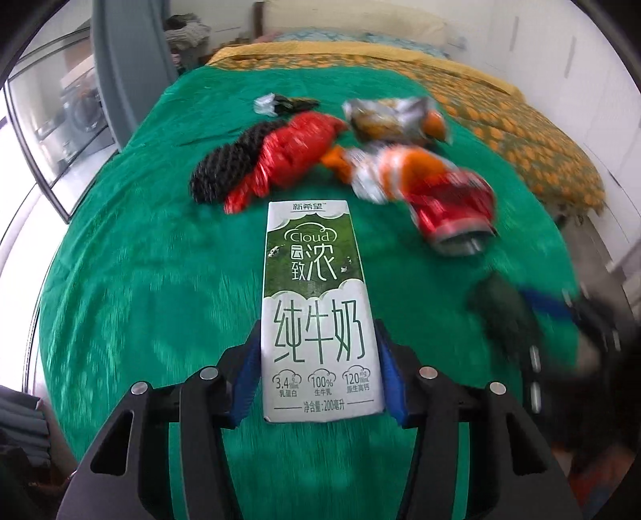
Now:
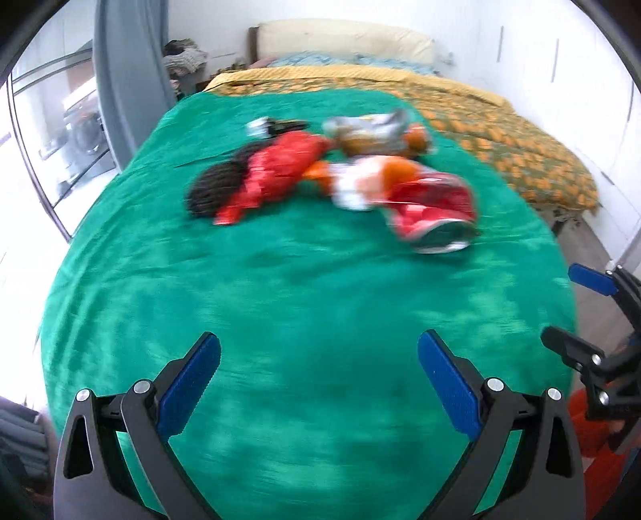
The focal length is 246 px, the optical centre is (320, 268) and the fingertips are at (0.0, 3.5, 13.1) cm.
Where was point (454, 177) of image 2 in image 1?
[477, 177]
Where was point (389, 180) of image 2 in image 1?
[412, 176]
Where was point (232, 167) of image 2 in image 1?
[241, 150]
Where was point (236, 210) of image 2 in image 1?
[245, 198]
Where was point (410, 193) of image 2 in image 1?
[435, 192]
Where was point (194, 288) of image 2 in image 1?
[202, 281]
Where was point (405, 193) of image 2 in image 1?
[429, 190]
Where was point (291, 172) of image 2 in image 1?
[304, 157]
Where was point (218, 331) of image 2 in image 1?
[233, 330]
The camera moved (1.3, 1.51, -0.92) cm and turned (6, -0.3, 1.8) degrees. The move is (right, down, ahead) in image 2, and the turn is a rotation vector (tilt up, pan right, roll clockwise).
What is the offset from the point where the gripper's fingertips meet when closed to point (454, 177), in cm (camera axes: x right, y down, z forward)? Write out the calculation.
Same point in image 1: (477, 177)
Lens distortion: too large to triangulate
Estimated depth ≈ 16.7 cm
Right of the camera ≈ 10.8 cm
Down from the camera ≈ -7.3 cm
From the fingertips = (right, down, depth) - fingertips = (10.8, -7.3, 16.7) - (0.0, 3.5, 13.1) = (10.8, -10.8, 3.6) cm
Between the fingers? no
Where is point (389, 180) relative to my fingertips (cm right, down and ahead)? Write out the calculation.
Same point in image 1: (412, 176)
Lens distortion: too large to triangulate
Estimated depth ≈ 17.0 cm
Right of the camera ≈ 5.1 cm
Down from the camera ≈ -6.5 cm
From the fingertips = (right, down, depth) - fingertips = (5.1, -6.5, 17.0) - (0.0, 3.5, 13.1) = (5.1, -10.0, 3.9) cm
Between the fingers? no
